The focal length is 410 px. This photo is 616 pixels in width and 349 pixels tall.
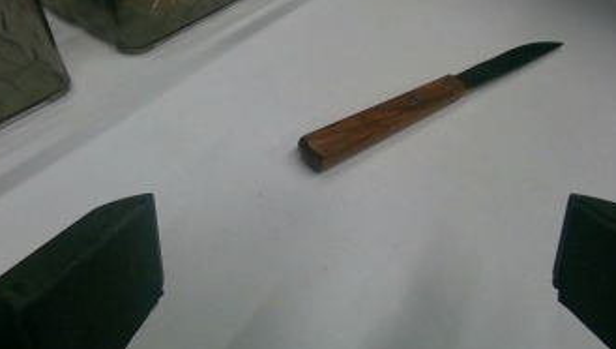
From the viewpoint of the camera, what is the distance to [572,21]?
29.8 cm

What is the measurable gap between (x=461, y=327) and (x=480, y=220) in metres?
0.05

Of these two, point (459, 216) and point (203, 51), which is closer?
point (459, 216)

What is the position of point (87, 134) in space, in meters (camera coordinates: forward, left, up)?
(0.174, 0.093, 0.017)

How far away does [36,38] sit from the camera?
0.16m

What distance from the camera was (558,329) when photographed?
138 millimetres

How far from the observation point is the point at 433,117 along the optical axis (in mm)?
206

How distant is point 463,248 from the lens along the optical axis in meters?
0.16

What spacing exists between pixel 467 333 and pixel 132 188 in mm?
133

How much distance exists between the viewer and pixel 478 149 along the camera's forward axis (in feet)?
0.64

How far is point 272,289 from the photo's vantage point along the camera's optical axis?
5.40 inches

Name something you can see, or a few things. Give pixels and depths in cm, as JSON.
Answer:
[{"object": "knife", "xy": [392, 117], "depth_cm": 19.2}]

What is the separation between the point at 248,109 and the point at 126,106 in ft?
0.18

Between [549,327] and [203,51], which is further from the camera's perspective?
[203,51]

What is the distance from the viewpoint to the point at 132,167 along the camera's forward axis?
165 mm

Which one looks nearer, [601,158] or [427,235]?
[427,235]

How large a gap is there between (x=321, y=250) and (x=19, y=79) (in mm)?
138

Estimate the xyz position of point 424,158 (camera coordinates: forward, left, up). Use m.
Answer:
(0.187, -0.054, 0.007)
